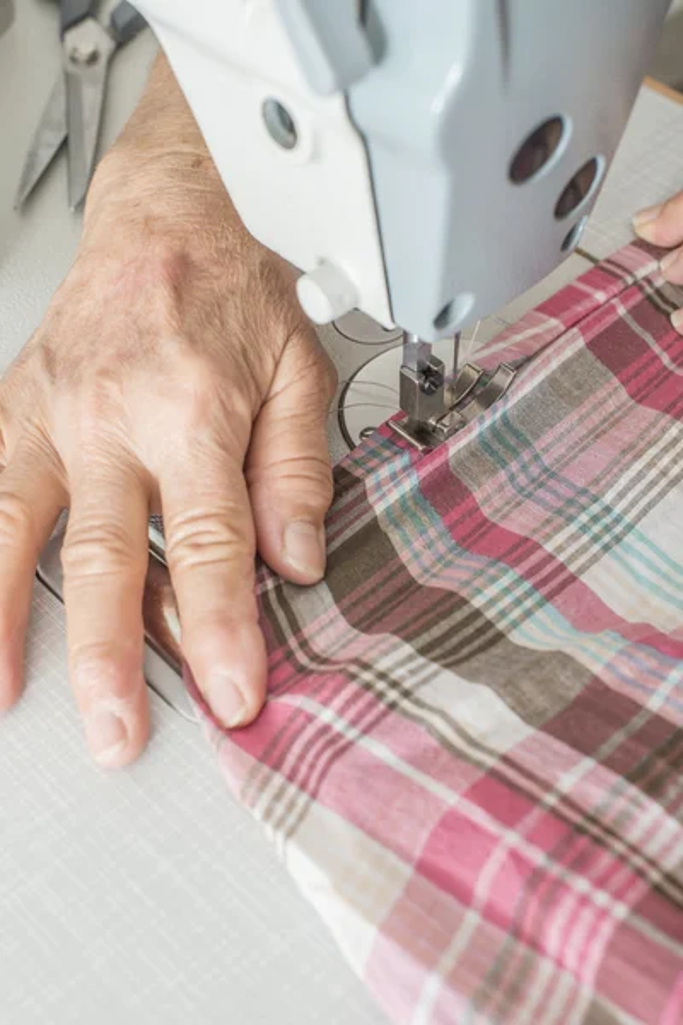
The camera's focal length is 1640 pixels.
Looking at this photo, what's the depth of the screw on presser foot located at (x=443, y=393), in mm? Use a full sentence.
The camera is separated from the screw on presser foot located at (x=443, y=393) by 381 mm.
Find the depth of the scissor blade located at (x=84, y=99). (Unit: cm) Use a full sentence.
The scissor blade located at (x=84, y=99) is at a depth of 50.5 cm.
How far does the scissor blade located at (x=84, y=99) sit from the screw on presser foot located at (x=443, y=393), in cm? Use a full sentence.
The distance from the screw on presser foot located at (x=443, y=393) to the scissor blade located at (x=84, y=99) is 18.9 cm.
